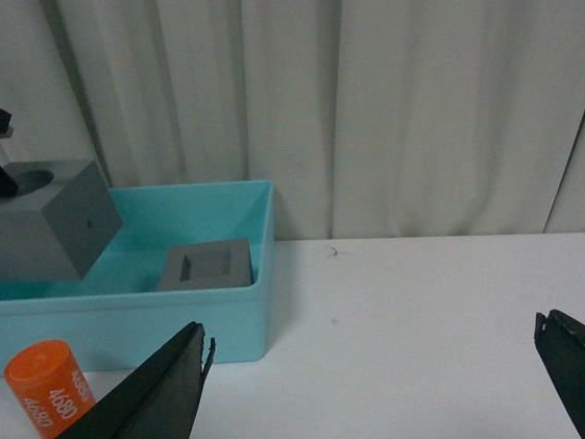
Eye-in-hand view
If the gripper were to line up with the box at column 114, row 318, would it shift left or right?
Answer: left
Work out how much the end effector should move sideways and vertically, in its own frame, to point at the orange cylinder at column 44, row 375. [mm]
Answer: left 221 mm, down 183 mm
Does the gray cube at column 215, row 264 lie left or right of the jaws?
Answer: left
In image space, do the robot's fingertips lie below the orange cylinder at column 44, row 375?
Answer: no
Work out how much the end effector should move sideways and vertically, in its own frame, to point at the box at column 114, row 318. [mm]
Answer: left 198 mm, down 187 mm
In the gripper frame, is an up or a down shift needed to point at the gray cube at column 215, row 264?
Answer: down
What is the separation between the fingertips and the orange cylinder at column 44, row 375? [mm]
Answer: 320 mm
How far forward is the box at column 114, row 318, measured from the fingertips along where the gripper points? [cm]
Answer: 21.0 cm
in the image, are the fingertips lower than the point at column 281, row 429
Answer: no
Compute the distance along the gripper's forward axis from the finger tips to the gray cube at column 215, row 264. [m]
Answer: 0.295 m
